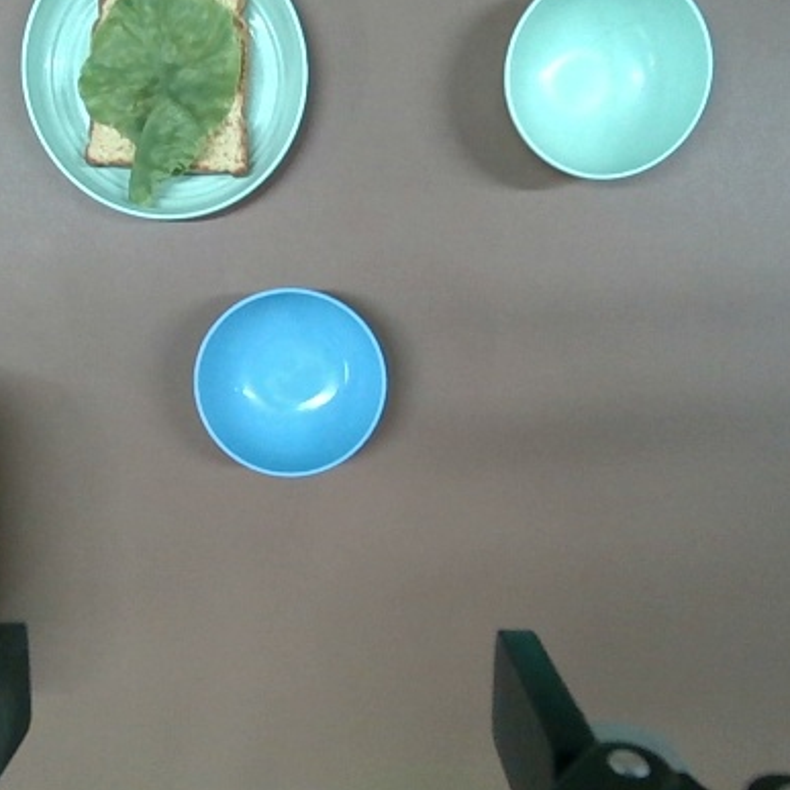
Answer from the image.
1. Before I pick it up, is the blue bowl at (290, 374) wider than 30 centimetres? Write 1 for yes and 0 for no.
0
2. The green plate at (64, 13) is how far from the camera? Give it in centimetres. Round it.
Around 55 centimetres.
